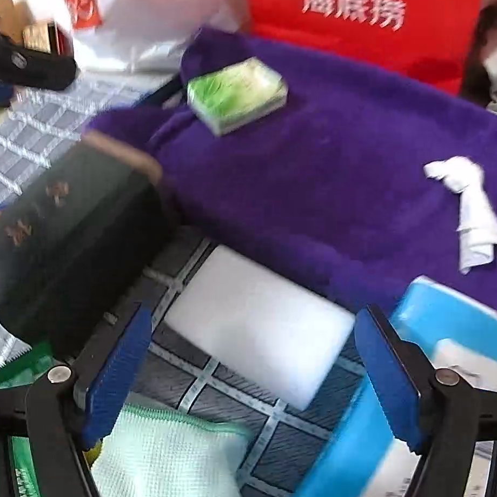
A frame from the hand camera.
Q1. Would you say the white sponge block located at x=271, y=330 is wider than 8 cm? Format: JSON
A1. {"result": false}

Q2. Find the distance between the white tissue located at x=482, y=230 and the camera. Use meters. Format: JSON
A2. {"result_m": 0.174}

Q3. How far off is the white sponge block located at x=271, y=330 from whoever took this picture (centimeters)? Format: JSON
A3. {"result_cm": 14.4}

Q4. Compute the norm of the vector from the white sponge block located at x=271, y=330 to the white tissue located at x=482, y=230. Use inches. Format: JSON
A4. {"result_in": 5.7}

